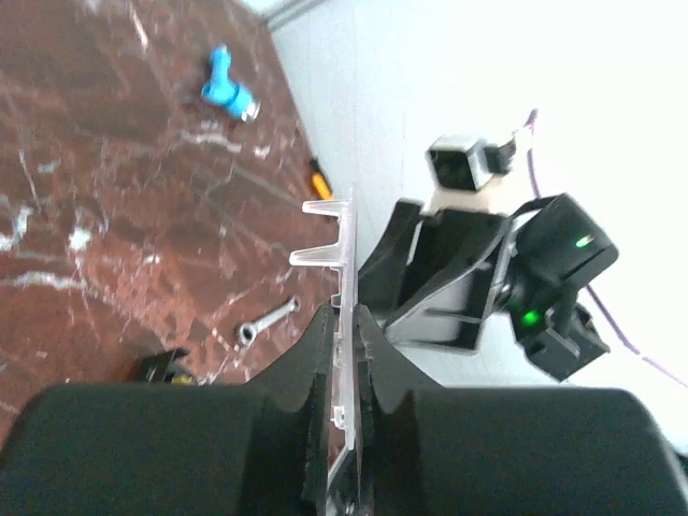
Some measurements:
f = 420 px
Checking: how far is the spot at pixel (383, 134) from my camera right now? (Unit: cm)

roughly 77.3 cm

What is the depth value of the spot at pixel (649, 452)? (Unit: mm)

roughly 34 mm

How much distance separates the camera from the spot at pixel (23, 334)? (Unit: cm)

roughly 25.4 cm

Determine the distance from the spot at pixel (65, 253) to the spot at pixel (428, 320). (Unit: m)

roughly 0.256 m

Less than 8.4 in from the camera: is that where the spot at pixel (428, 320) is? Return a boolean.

false

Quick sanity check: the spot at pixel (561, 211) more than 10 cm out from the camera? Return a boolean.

true

